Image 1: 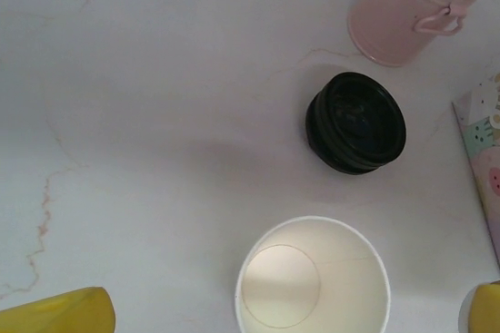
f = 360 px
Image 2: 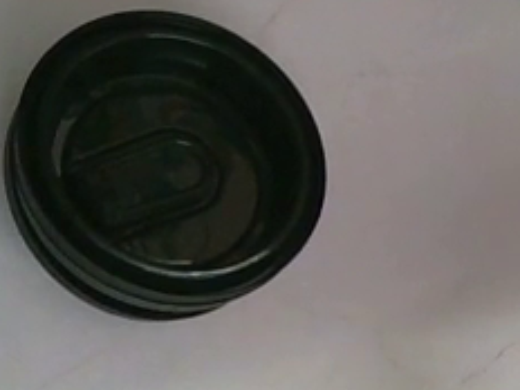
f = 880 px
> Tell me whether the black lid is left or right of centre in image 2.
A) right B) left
B)
